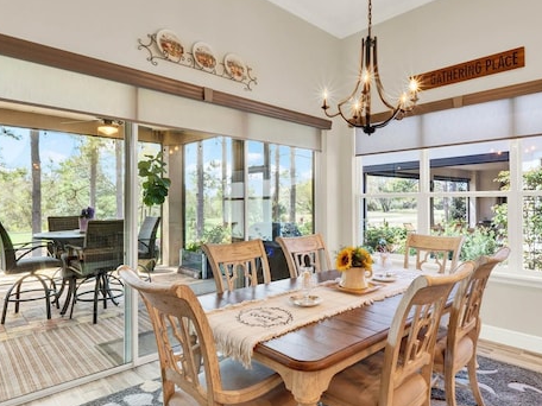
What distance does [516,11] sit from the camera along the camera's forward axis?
10.3 feet

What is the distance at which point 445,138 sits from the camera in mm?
3594

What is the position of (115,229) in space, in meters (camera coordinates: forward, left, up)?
(2.96, 1.26, -0.22)

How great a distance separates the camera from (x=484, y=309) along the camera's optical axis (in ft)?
11.0

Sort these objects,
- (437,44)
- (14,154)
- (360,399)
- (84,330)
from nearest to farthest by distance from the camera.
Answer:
(360,399) < (14,154) < (84,330) < (437,44)

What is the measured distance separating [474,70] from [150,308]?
3573 millimetres

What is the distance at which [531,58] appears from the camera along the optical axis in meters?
3.05

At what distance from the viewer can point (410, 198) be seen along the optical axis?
4.00 m

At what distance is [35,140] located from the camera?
259cm

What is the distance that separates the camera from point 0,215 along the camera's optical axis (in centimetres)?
250

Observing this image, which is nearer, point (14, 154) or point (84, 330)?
point (14, 154)

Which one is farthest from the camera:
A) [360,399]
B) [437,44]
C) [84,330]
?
[437,44]

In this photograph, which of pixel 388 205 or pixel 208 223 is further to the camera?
pixel 388 205

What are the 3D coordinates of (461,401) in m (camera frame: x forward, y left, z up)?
(2.27, -1.27, -1.32)

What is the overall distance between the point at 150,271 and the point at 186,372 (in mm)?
1846

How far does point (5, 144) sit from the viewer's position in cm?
249

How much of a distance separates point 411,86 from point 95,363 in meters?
3.06

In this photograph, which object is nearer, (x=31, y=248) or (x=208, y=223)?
(x=31, y=248)

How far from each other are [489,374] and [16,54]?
13.0 feet

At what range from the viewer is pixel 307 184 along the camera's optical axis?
14.8 feet

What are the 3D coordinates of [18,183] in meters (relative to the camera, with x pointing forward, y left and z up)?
(2.56, 1.74, 0.13)

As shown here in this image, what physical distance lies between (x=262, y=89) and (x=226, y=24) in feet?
2.25

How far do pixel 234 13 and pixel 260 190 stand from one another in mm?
1785
